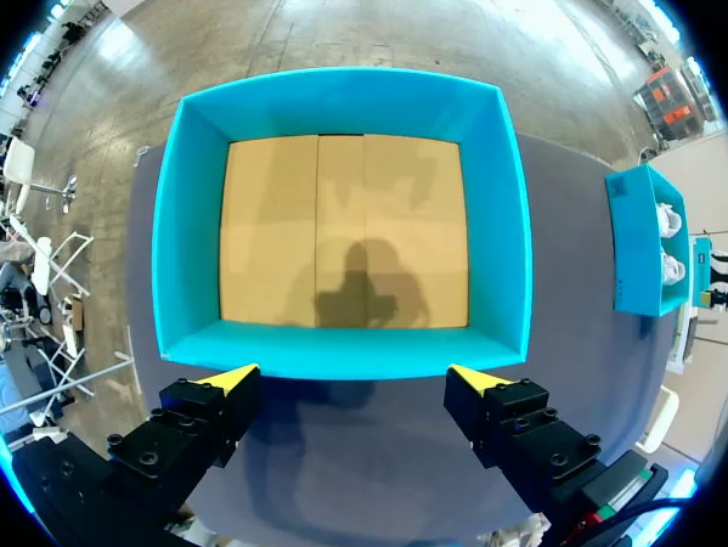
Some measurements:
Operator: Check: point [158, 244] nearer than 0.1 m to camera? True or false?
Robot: False.
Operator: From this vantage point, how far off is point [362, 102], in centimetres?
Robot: 25.9 cm.
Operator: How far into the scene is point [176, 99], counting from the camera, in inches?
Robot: 39.7 in.
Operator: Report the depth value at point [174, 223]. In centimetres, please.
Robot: 22.1 cm.
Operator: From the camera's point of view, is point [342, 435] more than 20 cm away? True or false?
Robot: True.
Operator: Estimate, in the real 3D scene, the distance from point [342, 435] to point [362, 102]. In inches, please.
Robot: 18.3 in.
